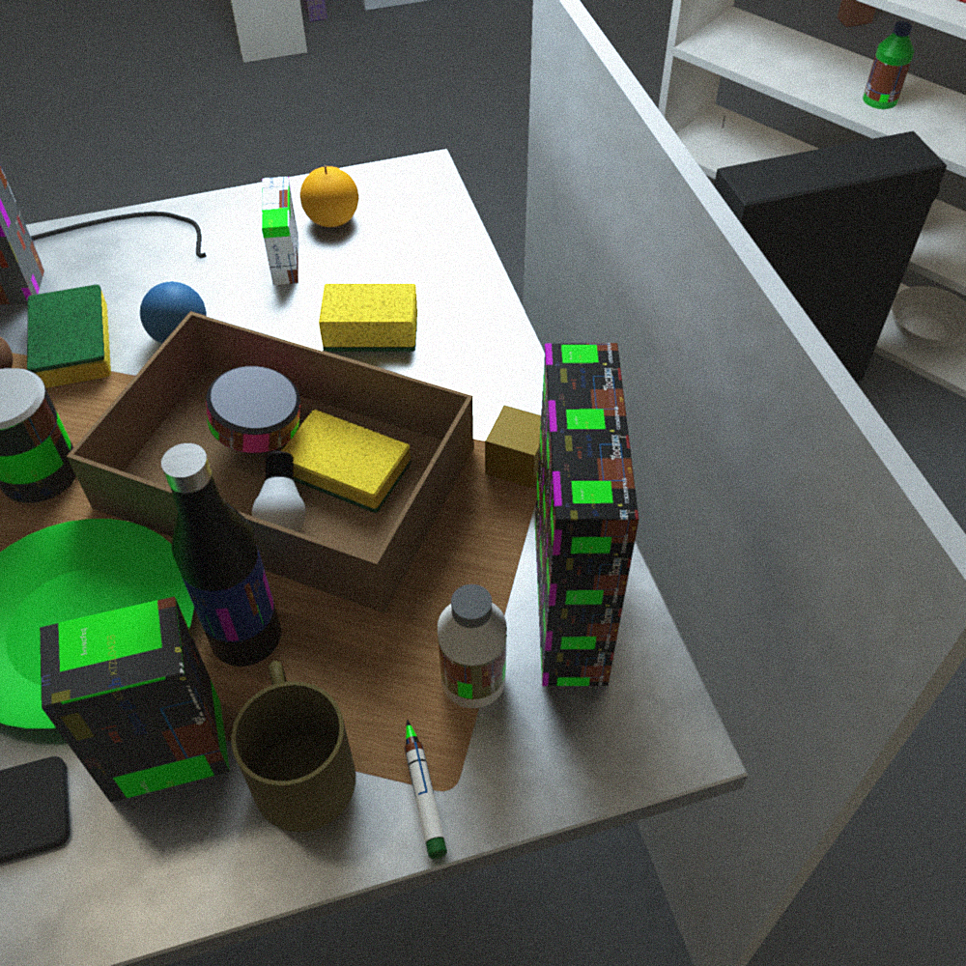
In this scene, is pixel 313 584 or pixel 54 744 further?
pixel 313 584

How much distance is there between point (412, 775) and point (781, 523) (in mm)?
379

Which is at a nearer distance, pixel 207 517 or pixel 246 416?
pixel 207 517

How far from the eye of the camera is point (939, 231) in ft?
7.094

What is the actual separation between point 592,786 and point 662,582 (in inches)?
19.04

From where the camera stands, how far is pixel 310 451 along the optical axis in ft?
3.214

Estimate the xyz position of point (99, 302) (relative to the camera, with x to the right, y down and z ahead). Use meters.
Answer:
(-0.402, -0.189, 1.109)

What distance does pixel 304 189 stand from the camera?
1194 mm

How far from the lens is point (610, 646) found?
811 mm

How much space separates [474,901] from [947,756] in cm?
80.1

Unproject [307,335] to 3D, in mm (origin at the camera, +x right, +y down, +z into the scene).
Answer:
(-186, -156, 1120)

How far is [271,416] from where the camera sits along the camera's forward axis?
960 millimetres

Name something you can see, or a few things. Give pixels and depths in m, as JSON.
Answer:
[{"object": "sponge", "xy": [69, 336], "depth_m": 1.077}]

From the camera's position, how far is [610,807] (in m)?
0.798

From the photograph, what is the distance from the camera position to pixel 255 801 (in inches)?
30.66

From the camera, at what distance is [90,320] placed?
1092mm

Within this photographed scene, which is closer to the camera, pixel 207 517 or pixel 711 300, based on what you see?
pixel 207 517

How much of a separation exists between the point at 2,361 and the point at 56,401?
0.207ft
